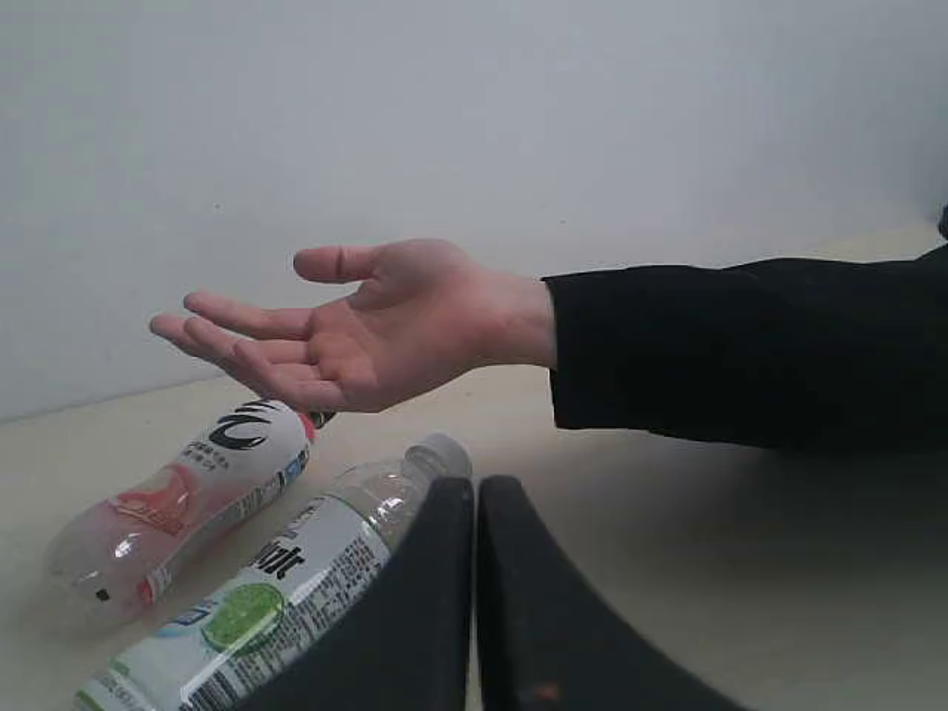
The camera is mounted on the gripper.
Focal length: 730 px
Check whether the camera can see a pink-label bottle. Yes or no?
yes
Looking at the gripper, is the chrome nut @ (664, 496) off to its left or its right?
no chrome nut in this image
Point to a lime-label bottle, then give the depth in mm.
(259, 593), 341 millimeters
